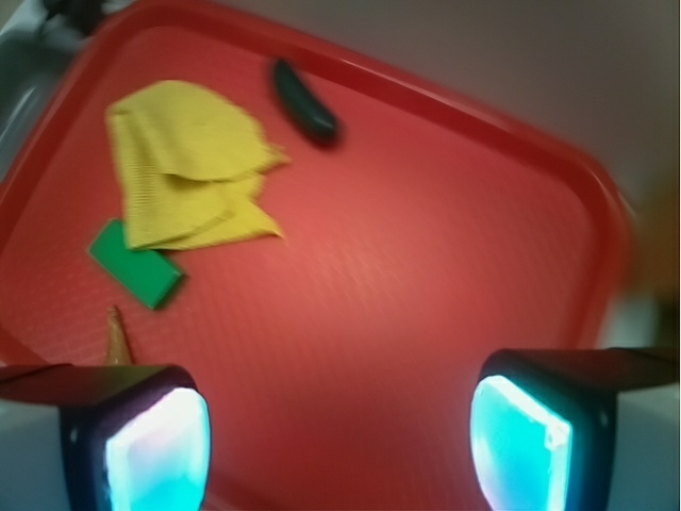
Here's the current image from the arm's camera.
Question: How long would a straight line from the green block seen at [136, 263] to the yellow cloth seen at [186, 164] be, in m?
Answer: Roughly 0.073 m.

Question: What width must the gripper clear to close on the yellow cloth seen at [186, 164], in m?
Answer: Roughly 0.111 m.

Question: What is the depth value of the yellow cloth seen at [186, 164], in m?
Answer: Roughly 0.232 m.

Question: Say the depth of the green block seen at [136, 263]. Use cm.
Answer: Roughly 22.3 cm.

